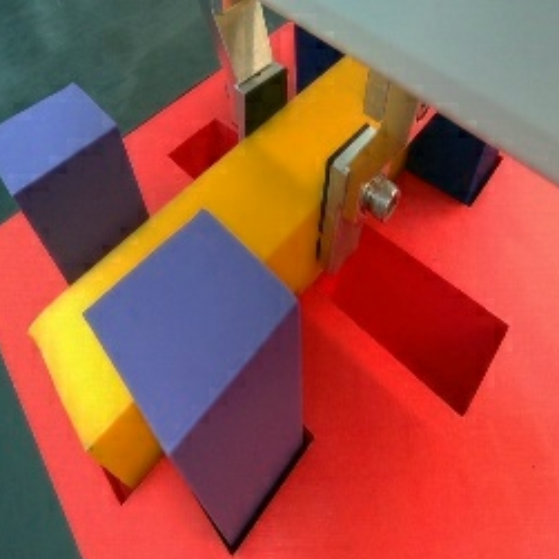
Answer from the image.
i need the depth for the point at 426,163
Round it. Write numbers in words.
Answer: Sixteen centimetres.
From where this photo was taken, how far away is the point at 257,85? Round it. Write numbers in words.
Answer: Thirteen centimetres.
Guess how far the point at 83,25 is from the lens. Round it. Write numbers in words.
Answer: Twenty-eight centimetres.
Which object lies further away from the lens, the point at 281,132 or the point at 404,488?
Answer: The point at 281,132.
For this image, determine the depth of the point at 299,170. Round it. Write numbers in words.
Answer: Twelve centimetres.
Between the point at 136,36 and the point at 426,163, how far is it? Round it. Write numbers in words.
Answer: Twenty-six centimetres.
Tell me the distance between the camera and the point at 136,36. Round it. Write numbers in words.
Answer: Thirty centimetres.
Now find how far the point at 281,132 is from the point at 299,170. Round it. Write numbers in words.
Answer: Two centimetres.
